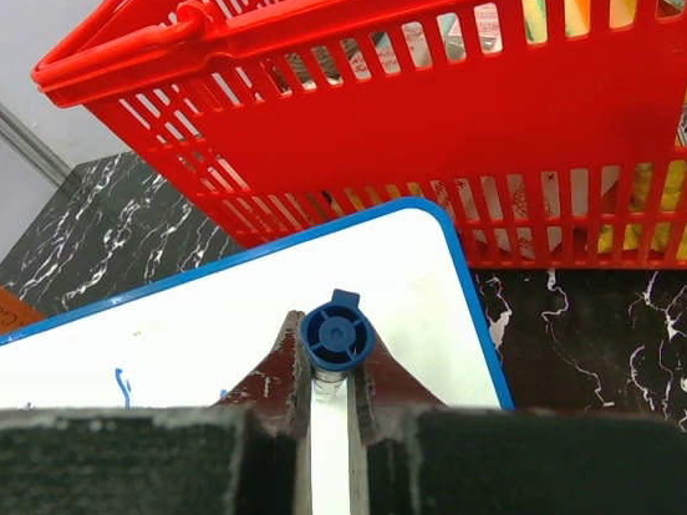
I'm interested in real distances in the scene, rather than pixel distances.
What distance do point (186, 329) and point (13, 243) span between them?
0.689 m

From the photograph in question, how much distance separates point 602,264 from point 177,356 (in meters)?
0.266

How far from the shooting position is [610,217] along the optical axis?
0.278 m

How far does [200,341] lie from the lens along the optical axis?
0.245m

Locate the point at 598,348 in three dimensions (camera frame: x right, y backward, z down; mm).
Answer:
(158, -301, 57)

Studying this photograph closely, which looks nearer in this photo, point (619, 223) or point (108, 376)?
point (108, 376)

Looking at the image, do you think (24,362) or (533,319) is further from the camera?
(533,319)

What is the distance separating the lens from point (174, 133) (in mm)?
347

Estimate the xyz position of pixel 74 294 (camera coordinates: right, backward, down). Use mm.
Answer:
(-325, -580, 44)

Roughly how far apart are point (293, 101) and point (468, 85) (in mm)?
94

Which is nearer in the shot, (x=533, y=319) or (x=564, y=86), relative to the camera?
(x=564, y=86)

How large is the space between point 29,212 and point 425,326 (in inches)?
31.38

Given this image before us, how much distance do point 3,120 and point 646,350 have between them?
0.899 m

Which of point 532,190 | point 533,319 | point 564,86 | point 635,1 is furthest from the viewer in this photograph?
point 533,319

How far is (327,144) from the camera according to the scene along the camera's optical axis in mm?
289

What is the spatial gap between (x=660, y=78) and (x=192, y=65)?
0.216m

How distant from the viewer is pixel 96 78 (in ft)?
0.905

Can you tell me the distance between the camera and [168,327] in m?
0.248

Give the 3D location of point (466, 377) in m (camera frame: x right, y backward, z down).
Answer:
(0.057, -0.225, 0.056)

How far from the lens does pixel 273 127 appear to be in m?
0.287

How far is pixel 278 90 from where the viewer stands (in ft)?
0.860

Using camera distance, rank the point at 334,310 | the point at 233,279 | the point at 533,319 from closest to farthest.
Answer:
the point at 334,310, the point at 233,279, the point at 533,319

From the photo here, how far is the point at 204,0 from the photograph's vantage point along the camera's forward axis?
0.420 meters
